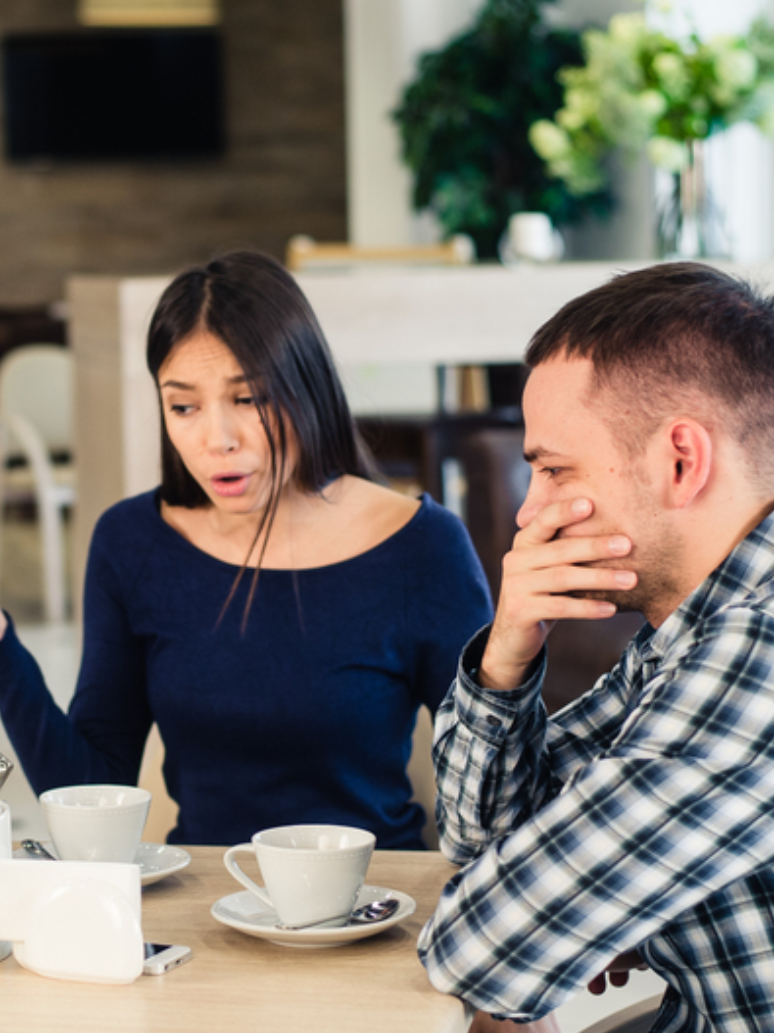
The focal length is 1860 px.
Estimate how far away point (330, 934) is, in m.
1.359
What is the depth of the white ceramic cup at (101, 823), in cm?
145.2
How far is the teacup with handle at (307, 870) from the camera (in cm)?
134.3
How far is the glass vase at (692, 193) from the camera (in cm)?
462.9
